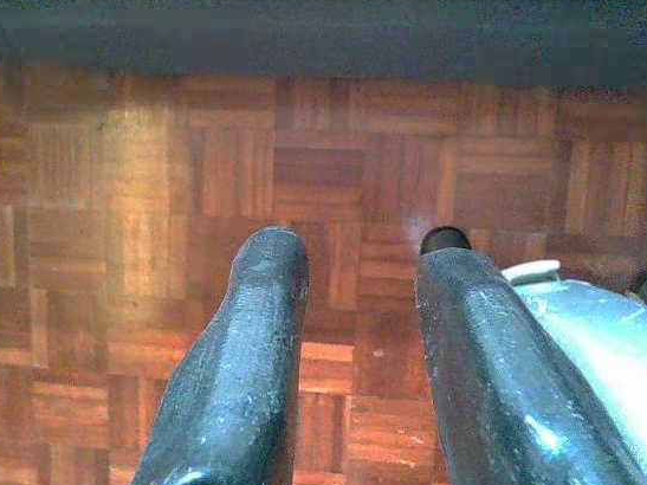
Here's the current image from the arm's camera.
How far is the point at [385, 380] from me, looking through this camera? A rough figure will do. 0.70 m
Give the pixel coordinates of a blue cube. This image doesn't seem to have a blue cube in it.
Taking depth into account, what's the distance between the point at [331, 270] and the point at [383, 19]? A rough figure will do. 0.36 m
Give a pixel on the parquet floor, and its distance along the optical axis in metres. [86, 191], 0.71 m
